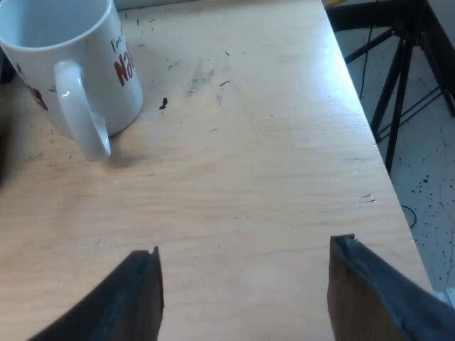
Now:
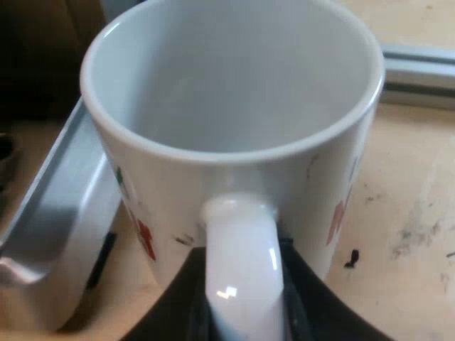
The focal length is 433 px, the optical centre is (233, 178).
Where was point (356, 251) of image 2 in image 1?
[165, 98]
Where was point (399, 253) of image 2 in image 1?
[191, 92]
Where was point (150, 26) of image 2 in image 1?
out of view
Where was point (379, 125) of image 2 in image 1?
[171, 18]
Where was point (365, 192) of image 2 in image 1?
[167, 63]
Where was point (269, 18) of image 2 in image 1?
out of view
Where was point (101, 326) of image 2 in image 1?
[6, 184]
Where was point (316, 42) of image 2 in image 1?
out of view
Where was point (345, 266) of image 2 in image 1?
[160, 108]
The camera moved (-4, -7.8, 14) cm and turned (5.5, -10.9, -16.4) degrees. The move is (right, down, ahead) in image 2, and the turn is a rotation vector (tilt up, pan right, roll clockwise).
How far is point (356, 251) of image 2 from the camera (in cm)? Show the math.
Same point in image 1: (165, 98)
Lens distortion: small
Without the rotation = (165, 98) rotated by (-5.5, 10.9, 16.4) degrees = (266, 136)
Parallax in y = 136 - 251 = -115 px
Pixels from centre = 136 - 178 = -42 px
Depth = (focal length * move down - pixels from centre * move ahead) / parallax = (433 * (-7.8) - (-42) * 14) / (-115) = (-3377.4 - (-588)) / (-115) = -2789.4 / (-115) = 24.3 cm
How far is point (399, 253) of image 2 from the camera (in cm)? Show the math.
Same point in image 1: (191, 92)
Lens distortion: small
Without the rotation = (191, 92) rotated by (-5.5, 10.9, 16.4) degrees = (292, 137)
Parallax in y = 137 - 253 = -116 px
Pixels from centre = 137 - 178 = -41 px
Depth = (focal length * move down - pixels from centre * move ahead) / parallax = (433 * (-7.8) - (-41) * 14) / (-116) = (-3377.4 - (-574)) / (-116) = -2803.4 / (-116) = 24.2 cm
